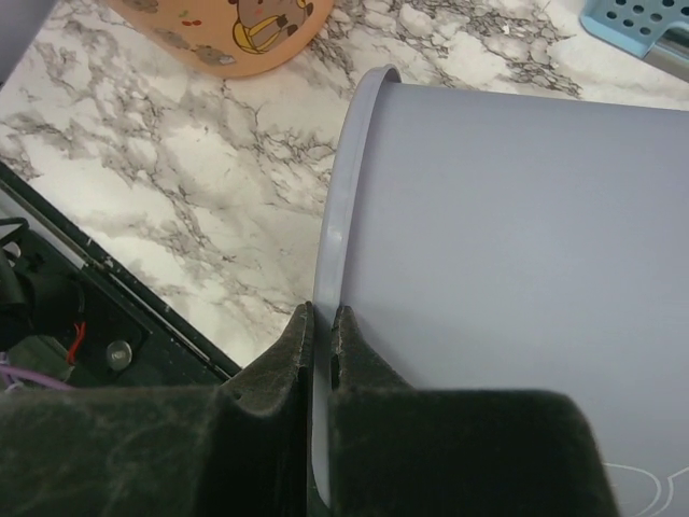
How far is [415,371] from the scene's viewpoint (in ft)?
0.450

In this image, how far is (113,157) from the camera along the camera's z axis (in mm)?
456

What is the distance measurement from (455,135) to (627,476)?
12.9cm

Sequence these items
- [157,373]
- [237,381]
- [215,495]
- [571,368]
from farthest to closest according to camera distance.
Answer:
1. [157,373]
2. [571,368]
3. [237,381]
4. [215,495]

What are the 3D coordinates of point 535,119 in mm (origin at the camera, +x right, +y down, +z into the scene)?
(65, -49, 145)

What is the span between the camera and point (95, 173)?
18.09 inches

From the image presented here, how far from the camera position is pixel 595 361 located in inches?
5.03

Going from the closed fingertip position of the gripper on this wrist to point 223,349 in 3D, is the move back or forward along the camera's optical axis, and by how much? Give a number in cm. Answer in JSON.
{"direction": "forward", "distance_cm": 26.2}

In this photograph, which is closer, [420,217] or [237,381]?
[237,381]

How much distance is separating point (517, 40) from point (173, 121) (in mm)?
348

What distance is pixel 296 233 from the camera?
405 millimetres

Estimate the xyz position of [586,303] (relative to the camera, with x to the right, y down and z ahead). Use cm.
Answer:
(7.3, 1.3, 12.8)

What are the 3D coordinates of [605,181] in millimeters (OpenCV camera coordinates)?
(81, -25, 132)

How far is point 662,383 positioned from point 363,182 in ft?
0.365

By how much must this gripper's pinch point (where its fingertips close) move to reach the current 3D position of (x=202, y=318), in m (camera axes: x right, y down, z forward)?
(-0.138, 0.037, 0.269)

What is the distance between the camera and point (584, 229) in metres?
0.129

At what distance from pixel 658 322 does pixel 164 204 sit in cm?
43.1

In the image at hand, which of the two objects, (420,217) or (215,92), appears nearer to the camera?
(420,217)

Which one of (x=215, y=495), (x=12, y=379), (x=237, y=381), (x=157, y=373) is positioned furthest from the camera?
(x=12, y=379)

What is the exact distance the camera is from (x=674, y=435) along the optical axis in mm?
129

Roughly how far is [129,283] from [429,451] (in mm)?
472

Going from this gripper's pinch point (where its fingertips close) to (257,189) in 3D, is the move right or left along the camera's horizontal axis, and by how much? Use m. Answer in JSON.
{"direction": "left", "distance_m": 0.083}

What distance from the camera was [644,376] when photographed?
0.126 meters

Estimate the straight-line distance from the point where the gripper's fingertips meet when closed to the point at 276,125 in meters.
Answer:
0.318

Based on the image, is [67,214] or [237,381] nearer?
[237,381]

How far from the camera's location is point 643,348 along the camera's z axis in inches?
4.92
